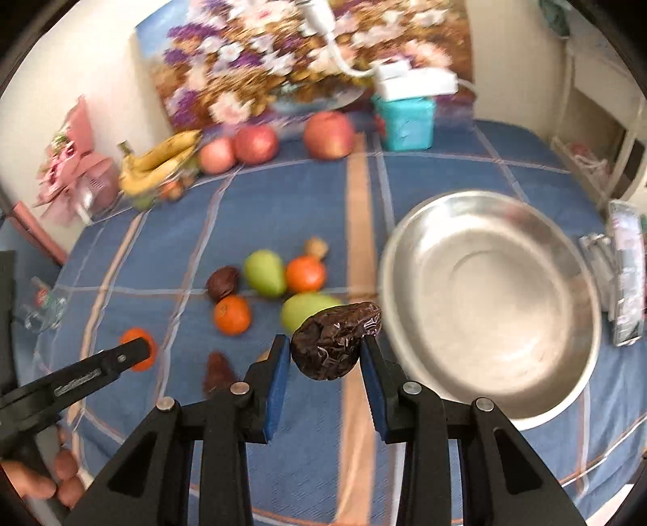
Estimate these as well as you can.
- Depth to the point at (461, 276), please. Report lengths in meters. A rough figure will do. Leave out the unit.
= 0.21
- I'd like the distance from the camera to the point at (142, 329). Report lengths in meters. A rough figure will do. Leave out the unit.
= 0.25
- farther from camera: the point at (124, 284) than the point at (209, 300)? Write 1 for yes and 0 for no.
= 1
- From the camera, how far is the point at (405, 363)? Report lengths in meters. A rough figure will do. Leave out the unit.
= 0.15
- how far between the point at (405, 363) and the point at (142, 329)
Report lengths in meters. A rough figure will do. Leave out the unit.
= 0.30
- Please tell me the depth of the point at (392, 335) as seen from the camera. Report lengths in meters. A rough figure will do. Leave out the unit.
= 0.17
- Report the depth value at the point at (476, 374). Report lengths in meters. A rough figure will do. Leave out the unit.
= 0.16
